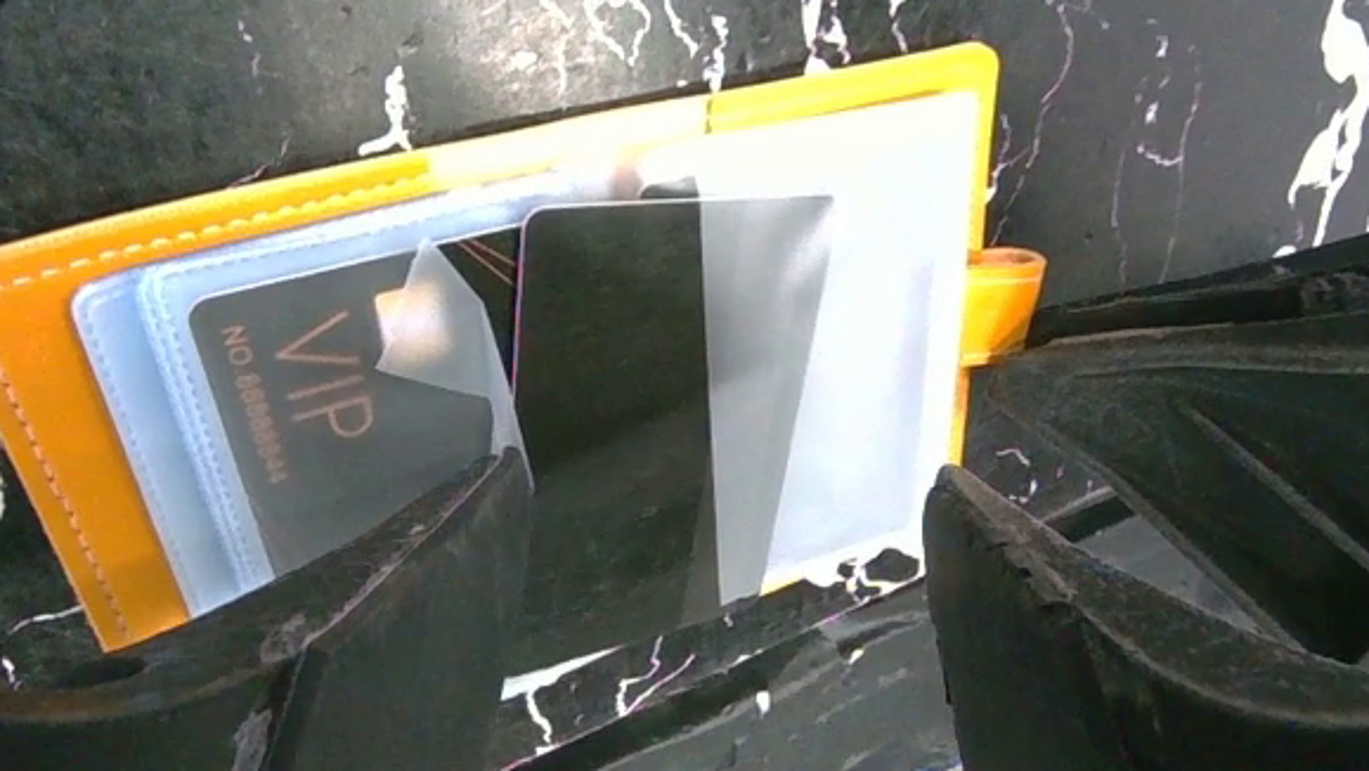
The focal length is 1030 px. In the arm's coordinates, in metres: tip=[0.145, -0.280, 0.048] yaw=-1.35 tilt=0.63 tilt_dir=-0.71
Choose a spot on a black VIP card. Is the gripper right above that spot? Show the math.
Black VIP card: pixel (351, 436)
Spot straight below the gripper: (651, 406)
Error right in the picture ≈ -0.045 m
Error up in the picture ≈ 0.008 m (measured parallel to the ground, though from here the point appears below the landing spot)
Picture right, in the arm's axes = (cos(yaw), sin(yaw)) = (cos(-1.35), sin(-1.35)) = (0.219, -0.976)
Picture up, in the arm's axes = (-sin(yaw), cos(yaw)) = (0.976, 0.219)
Move = error right × picture right + error up × picture up = -0.045 × (0.219, -0.976) + 0.008 × (0.976, 0.219) = (-0.002, 0.046) m
Goal = tip + move = (0.145, -0.280) + (-0.002, 0.046) = (0.143, -0.234) m
Distance to move = √((-0.002)² + 0.046²) = 0.046 m
Lined up (within 0.02 m)? 0.046 ≥ 0.02, so no
